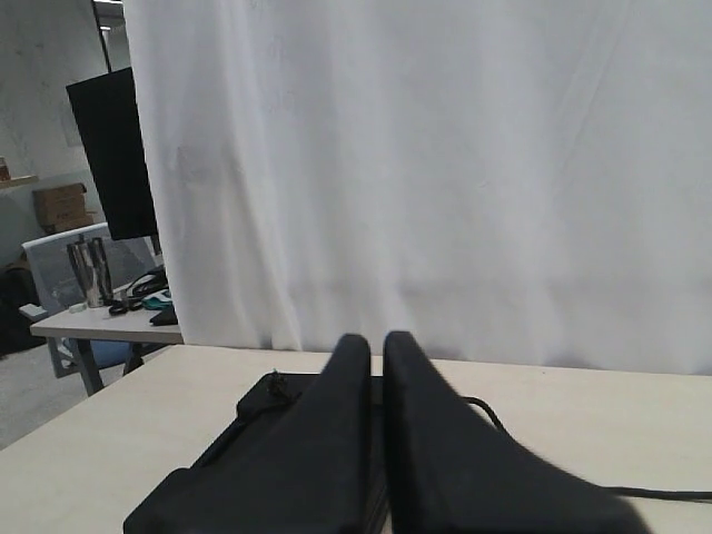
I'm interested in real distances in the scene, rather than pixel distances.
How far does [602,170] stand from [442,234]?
21.6 centimetres

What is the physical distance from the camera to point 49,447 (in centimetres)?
73.9

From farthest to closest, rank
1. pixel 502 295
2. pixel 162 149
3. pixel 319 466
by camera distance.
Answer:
pixel 162 149, pixel 502 295, pixel 319 466

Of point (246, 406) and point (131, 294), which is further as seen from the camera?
point (131, 294)

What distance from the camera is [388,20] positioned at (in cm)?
71.6

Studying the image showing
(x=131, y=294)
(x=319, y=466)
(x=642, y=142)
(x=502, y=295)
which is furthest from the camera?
(x=131, y=294)

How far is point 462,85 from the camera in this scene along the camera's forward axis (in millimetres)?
699

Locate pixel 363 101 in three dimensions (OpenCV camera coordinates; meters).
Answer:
(0.011, -0.200, 0.760)

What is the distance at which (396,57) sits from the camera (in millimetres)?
724

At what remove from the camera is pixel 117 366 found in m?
1.50

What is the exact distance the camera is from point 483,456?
0.225ft

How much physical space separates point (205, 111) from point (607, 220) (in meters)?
0.60

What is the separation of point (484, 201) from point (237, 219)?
1.313 ft

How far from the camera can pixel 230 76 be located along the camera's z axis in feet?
2.73

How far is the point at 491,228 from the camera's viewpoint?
28.98 inches

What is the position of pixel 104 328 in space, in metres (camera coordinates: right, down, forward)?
(-0.560, 0.184, 1.232)

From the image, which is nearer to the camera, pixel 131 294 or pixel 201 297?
pixel 201 297

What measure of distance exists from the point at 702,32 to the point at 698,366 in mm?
387

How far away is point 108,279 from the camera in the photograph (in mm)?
1409

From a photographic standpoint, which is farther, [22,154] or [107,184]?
[22,154]

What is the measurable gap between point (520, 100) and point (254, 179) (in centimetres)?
41.1

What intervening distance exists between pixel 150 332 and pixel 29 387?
2.11 metres

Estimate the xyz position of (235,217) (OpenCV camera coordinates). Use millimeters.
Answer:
(-196, -47, 895)
